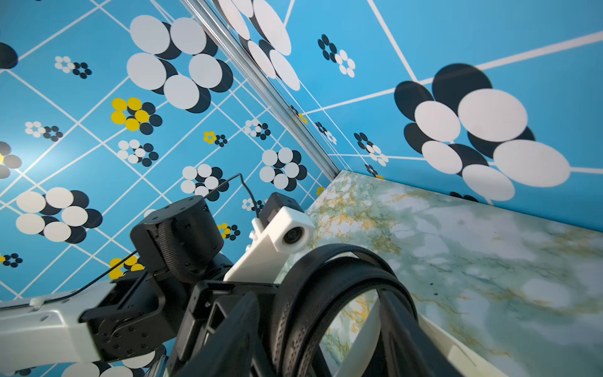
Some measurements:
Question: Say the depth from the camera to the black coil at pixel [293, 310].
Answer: 12.4 cm

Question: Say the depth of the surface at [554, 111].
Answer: 16.1 cm

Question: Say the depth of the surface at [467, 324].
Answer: 20.6 cm

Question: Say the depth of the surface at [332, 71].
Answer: 34.1 cm

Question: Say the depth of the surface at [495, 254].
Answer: 22.9 cm

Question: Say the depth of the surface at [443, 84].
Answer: 21.4 cm

